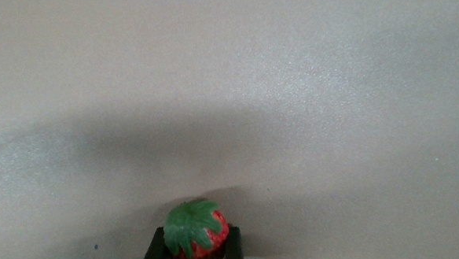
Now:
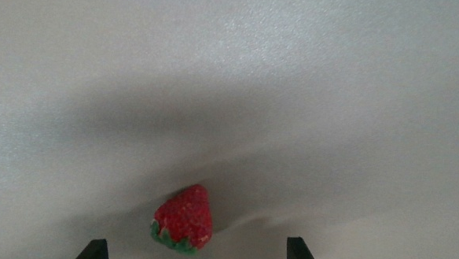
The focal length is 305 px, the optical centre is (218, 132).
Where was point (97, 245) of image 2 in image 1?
on the gripper
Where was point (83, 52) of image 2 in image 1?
[423, 190]
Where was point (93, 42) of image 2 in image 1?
[435, 183]
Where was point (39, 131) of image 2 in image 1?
out of view
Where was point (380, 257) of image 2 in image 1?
out of view
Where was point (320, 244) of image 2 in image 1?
out of view
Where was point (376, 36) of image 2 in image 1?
out of view
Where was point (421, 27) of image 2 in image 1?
out of view
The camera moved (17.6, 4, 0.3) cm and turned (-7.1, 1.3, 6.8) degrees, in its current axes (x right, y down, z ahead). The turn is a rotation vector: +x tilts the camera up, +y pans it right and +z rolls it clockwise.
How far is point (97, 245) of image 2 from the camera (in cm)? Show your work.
In image 1: it moves with the camera, so can't triangulate
Depth by eye ≈ 14.1 cm
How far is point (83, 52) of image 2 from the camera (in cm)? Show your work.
In image 1: (423, 190)
Lens distortion: small
With the camera's turn undone = (423, 190) rotated by (7.1, -1.3, -6.8) degrees = (414, 128)
Disparity in x = 414 - 83 = 331 px
Pixels from centre = 414 - 218 = 196 px
Depth = (focal length · move right - pixels from centre · move ahead) / disparity = (305 · 17.6 - 196 · 0.3) / 331 = (5368 - 58.8) / 331 = 5309.2 / 331 = 16.0 cm
